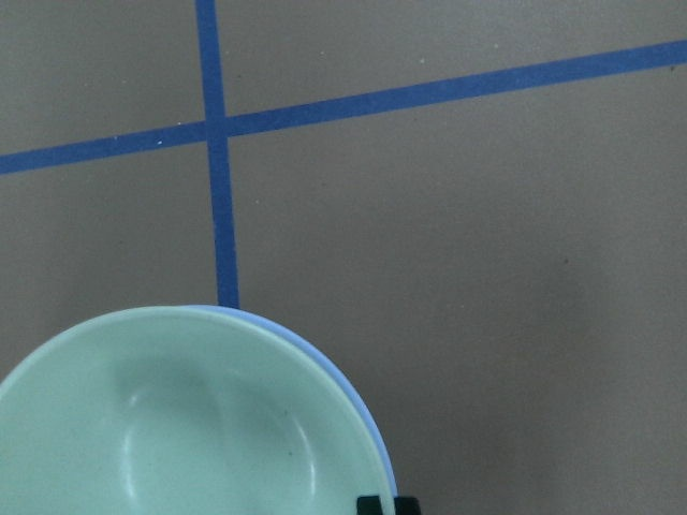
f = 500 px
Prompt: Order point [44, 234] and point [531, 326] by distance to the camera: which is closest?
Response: Weighing point [44, 234] against point [531, 326] for camera distance, the nearer is point [531, 326].

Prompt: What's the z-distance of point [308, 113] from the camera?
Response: Relative to the camera, point [308, 113] sits at a depth of 22.7cm.

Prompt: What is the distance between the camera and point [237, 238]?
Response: The z-distance from the camera to point [237, 238] is 22.7cm.

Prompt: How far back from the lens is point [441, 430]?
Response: Point [441, 430] appears at a camera distance of 20.5cm.

